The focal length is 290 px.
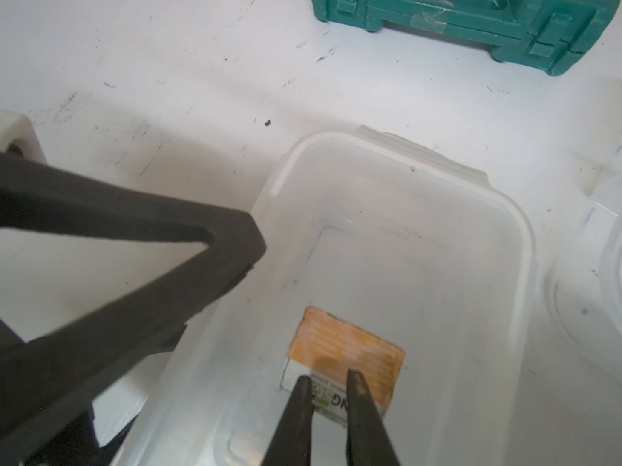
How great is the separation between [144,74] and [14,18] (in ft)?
0.520

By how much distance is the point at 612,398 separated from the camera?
16.7 centimetres

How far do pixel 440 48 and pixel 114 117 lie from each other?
30.1cm

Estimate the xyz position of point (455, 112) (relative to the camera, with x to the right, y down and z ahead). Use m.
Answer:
(0.128, -0.099, 0.244)

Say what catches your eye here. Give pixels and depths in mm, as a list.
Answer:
- orange sticker (346, 355): 106 mm

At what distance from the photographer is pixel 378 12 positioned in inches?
9.74

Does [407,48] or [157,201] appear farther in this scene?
[407,48]

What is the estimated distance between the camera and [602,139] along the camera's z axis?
23.2cm

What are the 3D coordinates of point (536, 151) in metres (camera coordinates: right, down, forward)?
(0.189, -0.063, 0.229)

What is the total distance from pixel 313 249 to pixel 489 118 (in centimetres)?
19.0

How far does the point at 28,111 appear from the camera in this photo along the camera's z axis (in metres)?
0.253

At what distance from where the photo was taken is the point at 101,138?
0.794 feet

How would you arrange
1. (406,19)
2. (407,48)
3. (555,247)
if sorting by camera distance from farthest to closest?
(407,48), (406,19), (555,247)

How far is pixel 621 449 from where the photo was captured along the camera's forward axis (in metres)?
0.159

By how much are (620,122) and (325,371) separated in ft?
1.086

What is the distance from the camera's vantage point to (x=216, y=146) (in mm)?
236

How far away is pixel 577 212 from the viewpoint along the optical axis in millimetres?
209

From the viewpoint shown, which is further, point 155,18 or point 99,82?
point 155,18
